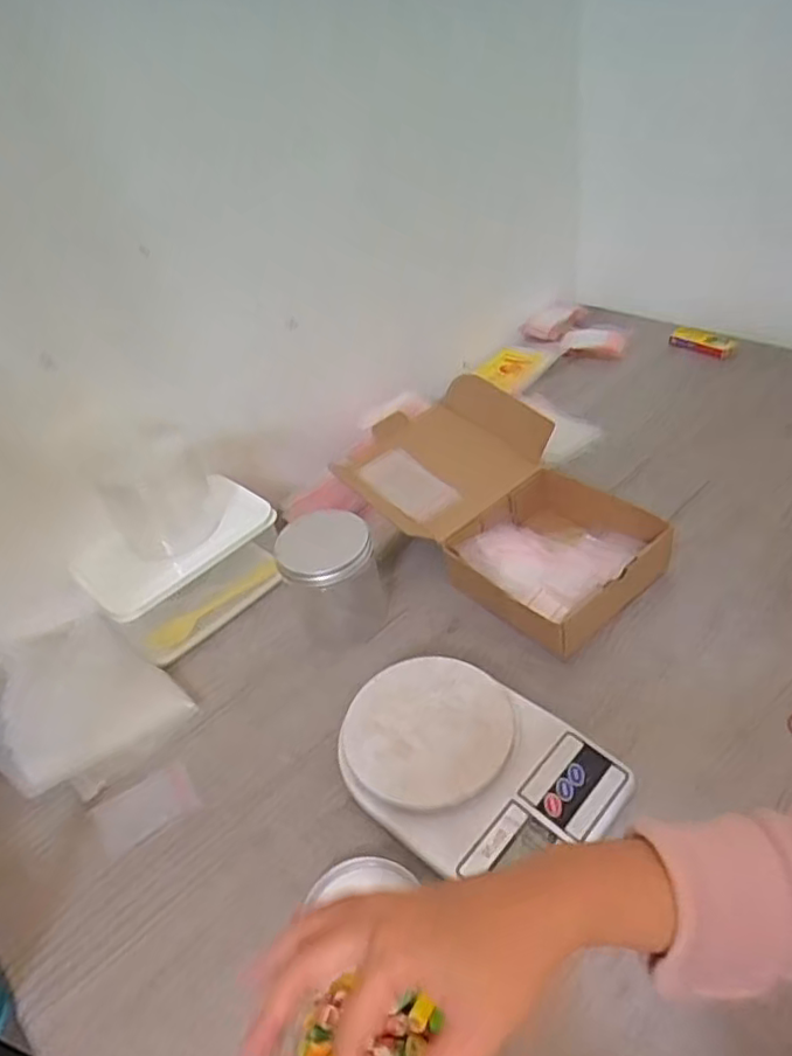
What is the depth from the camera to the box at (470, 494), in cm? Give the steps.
Opposite edges: (391, 413), (621, 611)
Real size across the view: about 31.2 cm
Size in pixels = sqrt((621 - 391)^2 + (611 - 413)^2) = 303 px
Focal length: about 700 px
Distance = focal length * real size / size in pixels = 700 * 31.2 / 303 = 72.1 cm
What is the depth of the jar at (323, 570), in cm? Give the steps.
Opposite edges: (313, 511), (348, 645)
Real size across the view: about 13.2 cm
Size in pixels = sqrt((348 - 313)^2 + (645 - 511)^2) = 138 px
Distance = focal length * real size / size in pixels = 700 * 13.2 / 138 = 67.0 cm
